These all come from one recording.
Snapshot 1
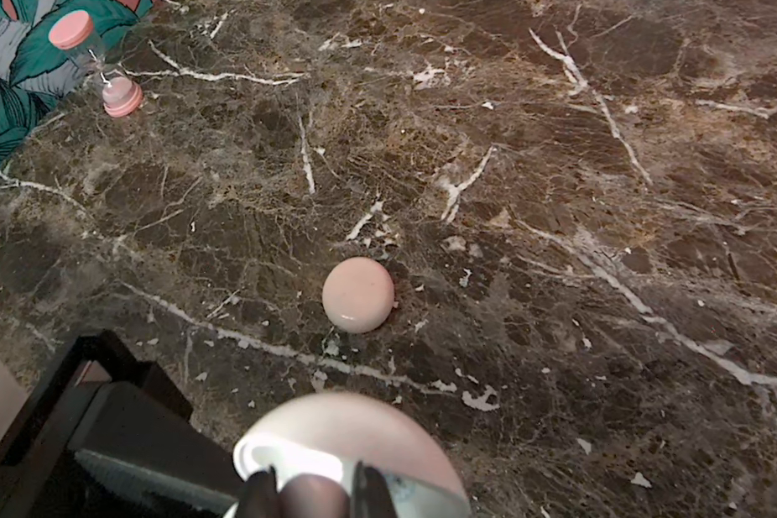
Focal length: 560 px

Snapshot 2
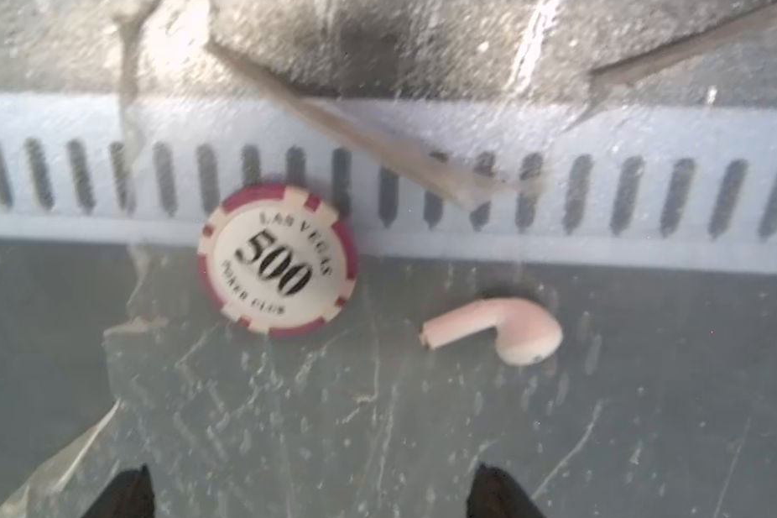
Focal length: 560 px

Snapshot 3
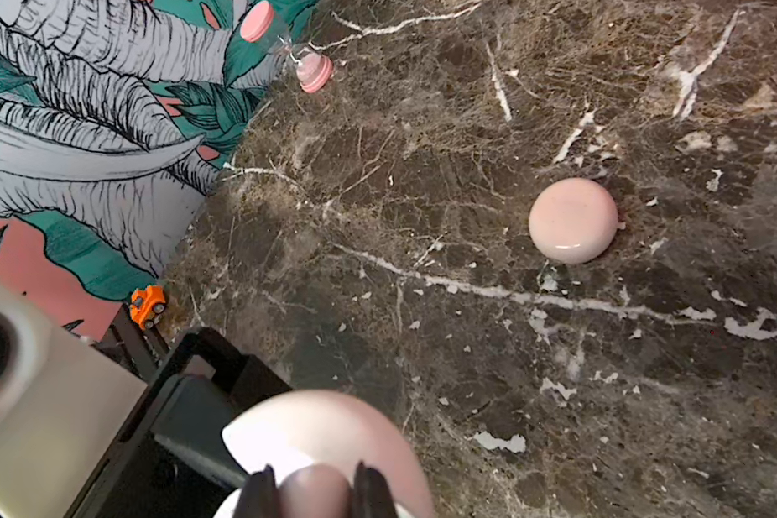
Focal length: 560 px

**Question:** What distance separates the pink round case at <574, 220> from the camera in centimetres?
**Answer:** 32.8 cm

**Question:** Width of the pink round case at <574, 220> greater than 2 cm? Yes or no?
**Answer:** yes

